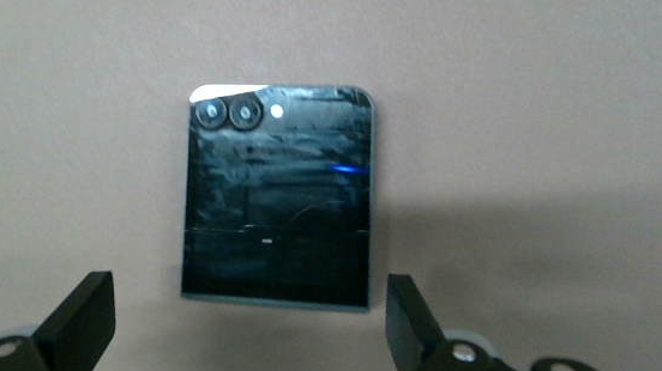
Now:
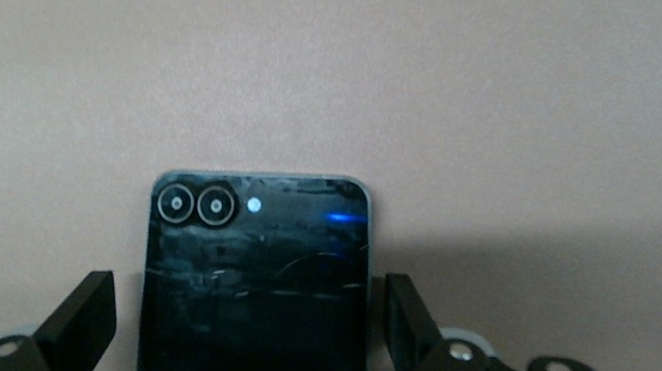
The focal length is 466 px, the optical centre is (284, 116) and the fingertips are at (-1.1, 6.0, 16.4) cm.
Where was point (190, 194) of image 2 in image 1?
[223, 104]
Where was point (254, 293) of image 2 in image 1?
[278, 182]
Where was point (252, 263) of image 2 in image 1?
[276, 158]
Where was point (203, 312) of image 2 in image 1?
[236, 199]
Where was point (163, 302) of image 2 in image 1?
[203, 191]
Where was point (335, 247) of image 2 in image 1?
[344, 144]
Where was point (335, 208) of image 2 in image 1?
[344, 113]
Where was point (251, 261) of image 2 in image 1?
[275, 157]
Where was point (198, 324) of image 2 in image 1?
[233, 209]
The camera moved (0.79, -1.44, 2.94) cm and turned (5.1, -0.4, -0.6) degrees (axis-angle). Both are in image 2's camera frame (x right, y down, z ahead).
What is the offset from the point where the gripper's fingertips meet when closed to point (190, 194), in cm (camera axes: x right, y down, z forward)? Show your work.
In image 1: (223, 104)
Lens distortion: small
With the camera's turn undone = (223, 104) rotated by (-5.1, 0.4, 0.6) degrees = (226, 145)
Disparity in y = 145 - 194 = -49 px
Pixels from centre = 145 - 116 = 29 px
Depth = (focal length * move down - pixels from centre * move ahead) / disparity = (466 * (-1.44) - 29 * 2.94) / (-49) = (-671.04 - 85.26) / (-49) = -756.3 / (-49) = 15.4 cm
Right of the camera = (x - centre x) * depth / focal length = (190 - 284) * 15.4 / 466 = -3.1 cm
Down from the camera = (y - centre y) * depth / focal length = (194 - 116) * 15.4 / 466 = 2.6 cm
Offset = (right, down, depth) - fingertips = (-3.1, 2.6, 15.4) - (-1.1, 6.0, 16.4) = (-2.0, -3.4, -1.0) cm
If I closed now, would that point be between the fingertips? no
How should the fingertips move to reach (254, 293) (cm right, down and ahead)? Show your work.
In image 1: (278, 182)
Lens distortion: small
With the camera's turn undone = (278, 182) rotated by (-5.1, 0.4, 0.6) degrees = (280, 225)
Disparity in y = 225 - 293 = -68 px
Pixels from centre = 225 - 116 = 109 px
Depth = (focal length * move down - pixels from centre * move ahead) / disparity = (466 * (-1.44) - 109 * 2.94) / (-68) = (-671.04 - 320.46) / (-68) = -991.5 / (-68) = 14.6 cm
Right of the camera = (x - centre x) * depth / focal length = (254 - 284) * 14.6 / 466 = -0.9 cm
Down from the camera = (y - centre y) * depth / focal length = (293 - 116) * 14.6 / 466 = 5.5 cm
Offset = (right, down, depth) - fingertips = (-0.9, 5.5, 14.6) - (-1.1, 6.0, 16.4) = (0.2, -0.5, -1.8) cm
If I closed now, would that point be between the fingertips? yes
